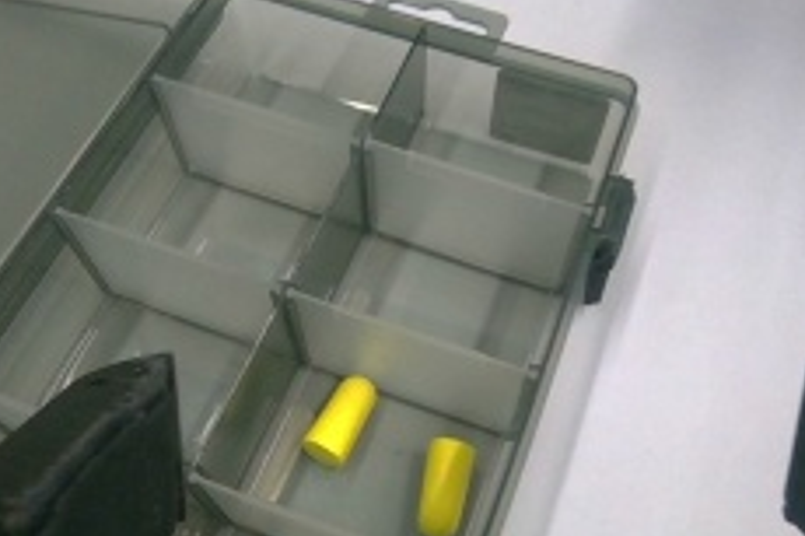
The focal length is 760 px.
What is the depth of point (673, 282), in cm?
23.5
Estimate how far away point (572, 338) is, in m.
0.226
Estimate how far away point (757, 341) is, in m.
0.227
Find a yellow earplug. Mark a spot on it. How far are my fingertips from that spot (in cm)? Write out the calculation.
Where the fingertips would meet: at (484, 397), depth ≈ 11.4 cm
Yellow earplug: at (330, 443), depth ≈ 19.6 cm
Forward = object depth - fingertip depth = 19.6 - 11.4 = 8.2 cm
Right of the fingertips ≈ -3.3 cm
Down from the fingertips ≈ 1.7 cm
Distance = √(forward² + right² + down²) = √(8.2² + (-3.3)² + 1.7²) = 9.0 cm
